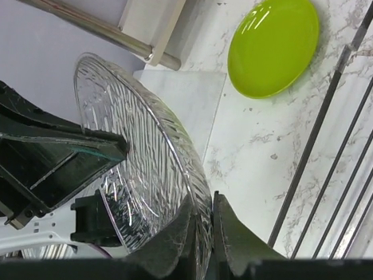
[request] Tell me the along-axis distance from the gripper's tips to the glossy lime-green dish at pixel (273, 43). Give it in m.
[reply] 0.331
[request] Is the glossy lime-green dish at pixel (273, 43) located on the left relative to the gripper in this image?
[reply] No
